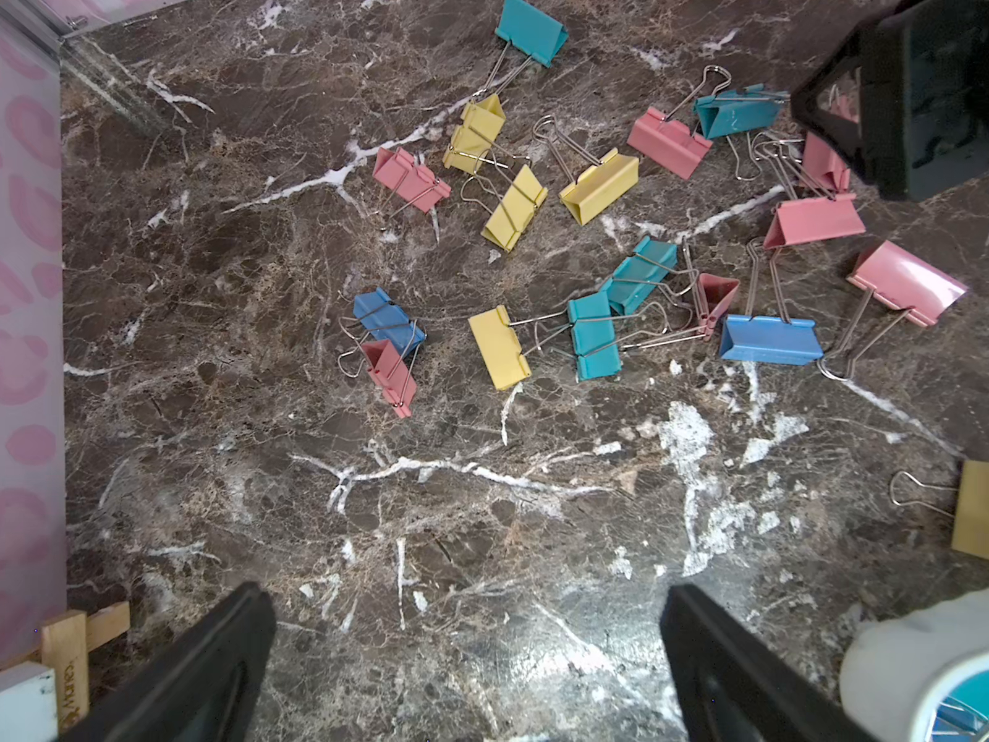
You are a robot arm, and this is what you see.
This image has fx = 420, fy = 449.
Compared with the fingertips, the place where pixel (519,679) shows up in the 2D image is lower.
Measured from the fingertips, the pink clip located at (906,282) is 329 mm away.
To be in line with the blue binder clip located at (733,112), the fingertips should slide 179 mm to the right.
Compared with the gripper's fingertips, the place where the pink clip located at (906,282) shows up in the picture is higher.
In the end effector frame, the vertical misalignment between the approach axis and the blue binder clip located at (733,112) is 107 mm up.
